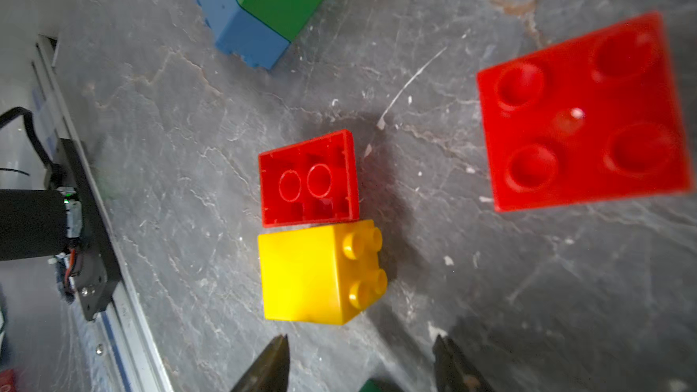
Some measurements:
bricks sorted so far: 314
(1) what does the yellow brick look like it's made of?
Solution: it looks like it's made of shiny plastic.
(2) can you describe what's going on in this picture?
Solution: several colorful toy bricks are lying on a worn gray surface, including red, yellow, blue and green ones. dark gripper fingertips poke in at the bottom edge. on the left there's a metal rail with some dark hardware and wires.
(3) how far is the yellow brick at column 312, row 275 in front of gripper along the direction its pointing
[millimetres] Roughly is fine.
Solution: Still 10 mm.
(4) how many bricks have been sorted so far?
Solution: 314 bricks have been sorted so far.
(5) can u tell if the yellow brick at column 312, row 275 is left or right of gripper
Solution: Left for the yellow brick at column 312, row 275.
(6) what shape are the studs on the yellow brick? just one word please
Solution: round
